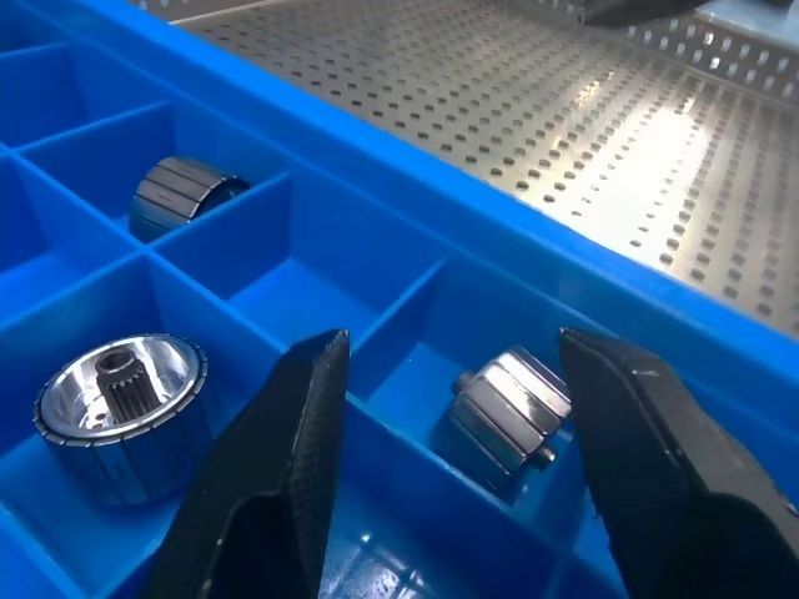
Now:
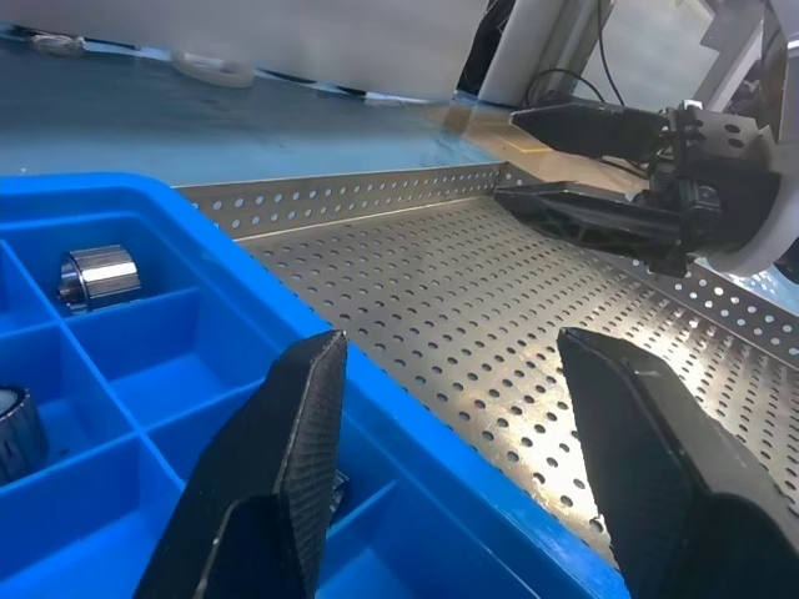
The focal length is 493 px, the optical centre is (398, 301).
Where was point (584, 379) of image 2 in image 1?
on the gripper
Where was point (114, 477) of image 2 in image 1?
[5, 202]
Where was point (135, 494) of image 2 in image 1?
[40, 226]
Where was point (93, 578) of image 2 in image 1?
[19, 297]
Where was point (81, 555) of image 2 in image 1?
[4, 283]
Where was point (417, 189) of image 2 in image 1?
out of view
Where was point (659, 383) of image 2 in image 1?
on the gripper
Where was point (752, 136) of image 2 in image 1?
out of view
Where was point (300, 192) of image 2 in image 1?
out of view
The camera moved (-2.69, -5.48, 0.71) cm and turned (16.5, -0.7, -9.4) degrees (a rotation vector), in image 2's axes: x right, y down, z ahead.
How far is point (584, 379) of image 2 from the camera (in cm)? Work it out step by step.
Match in image 1: it moves with the camera, so can't triangulate
Depth ≈ 9.1 cm
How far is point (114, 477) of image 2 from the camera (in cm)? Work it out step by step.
Match in image 1: (5, 202)
Lens distortion: small
Corrected for the turn = (5, 202) rotated by (-16.5, 0.7, 9.4) degrees = (37, 285)
Shift in y = 285 − 477 = -192 px
Pixels from centre = 285 − 301 = -16 px
Depth = (focal length × move down − pixels from centre × move ahead) ÷ shift = (493 × (-5.48) − (-16) × 0.71) ÷ (-192) = (-2701.64 − (-11.36)) ÷ (-192) = -2690.28 ÷ (-192) = 14.0 cm
